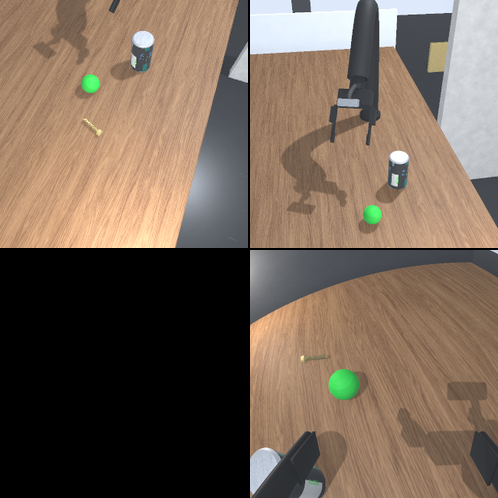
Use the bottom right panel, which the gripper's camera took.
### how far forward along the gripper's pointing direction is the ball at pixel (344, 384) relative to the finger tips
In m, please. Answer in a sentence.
The forward offset of the ball at pixel (344, 384) from the gripper's fingertips along the tool axis is 0.184 m.

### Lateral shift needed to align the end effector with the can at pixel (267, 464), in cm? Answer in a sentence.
The horizontal offset in the image from the tool tip to the can at pixel (267, 464) is 14.5 cm left.

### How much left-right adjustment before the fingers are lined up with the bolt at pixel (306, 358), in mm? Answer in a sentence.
The left/right displacement of the bolt at pixel (306, 358) relative to the tool tip is 213 mm left.

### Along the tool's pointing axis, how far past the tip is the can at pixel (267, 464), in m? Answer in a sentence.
Projected onto the approach axis, the distance from the fingertips to the can at pixel (267, 464) comes to 0.028 m.

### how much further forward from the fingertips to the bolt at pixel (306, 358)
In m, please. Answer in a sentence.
Only counting the approach direction, the bolt at pixel (306, 358) is forward of the fingertip plane by 0.295 m.

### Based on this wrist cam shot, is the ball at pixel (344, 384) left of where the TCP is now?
yes

